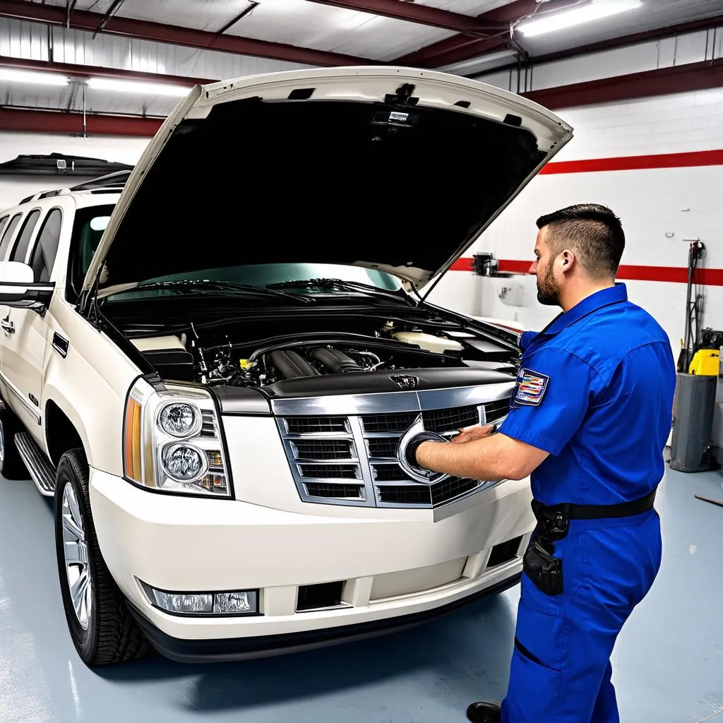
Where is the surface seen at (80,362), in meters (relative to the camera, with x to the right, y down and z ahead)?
(-1.03, 0.00, 2.56)

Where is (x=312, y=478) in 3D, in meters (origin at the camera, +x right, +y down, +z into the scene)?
(-0.14, 0.34, 2.04)

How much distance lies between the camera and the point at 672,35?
6.69 meters

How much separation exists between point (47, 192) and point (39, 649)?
8.80 feet

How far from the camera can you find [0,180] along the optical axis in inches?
384

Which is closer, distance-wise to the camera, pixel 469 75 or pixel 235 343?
pixel 235 343

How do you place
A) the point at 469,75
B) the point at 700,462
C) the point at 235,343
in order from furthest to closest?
the point at 469,75 > the point at 700,462 > the point at 235,343

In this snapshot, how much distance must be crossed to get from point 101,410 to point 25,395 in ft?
4.78

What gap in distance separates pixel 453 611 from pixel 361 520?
1.79 feet

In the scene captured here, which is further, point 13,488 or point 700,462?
point 700,462

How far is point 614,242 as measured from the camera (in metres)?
1.90

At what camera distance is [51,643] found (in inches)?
104

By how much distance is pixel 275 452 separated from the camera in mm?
2016

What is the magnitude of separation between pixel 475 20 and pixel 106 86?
4.79 m

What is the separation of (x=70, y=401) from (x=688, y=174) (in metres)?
6.01

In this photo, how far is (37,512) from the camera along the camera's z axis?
12.8 feet

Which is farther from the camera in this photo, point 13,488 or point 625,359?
point 13,488

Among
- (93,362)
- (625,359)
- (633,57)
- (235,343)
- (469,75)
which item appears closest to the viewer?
(625,359)

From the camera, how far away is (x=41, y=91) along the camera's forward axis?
966 cm

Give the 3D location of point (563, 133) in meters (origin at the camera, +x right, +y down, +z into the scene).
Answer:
(0.86, -0.97, 2.97)

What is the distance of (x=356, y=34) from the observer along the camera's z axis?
852cm

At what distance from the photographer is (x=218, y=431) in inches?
78.8

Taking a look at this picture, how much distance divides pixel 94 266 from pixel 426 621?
176 cm
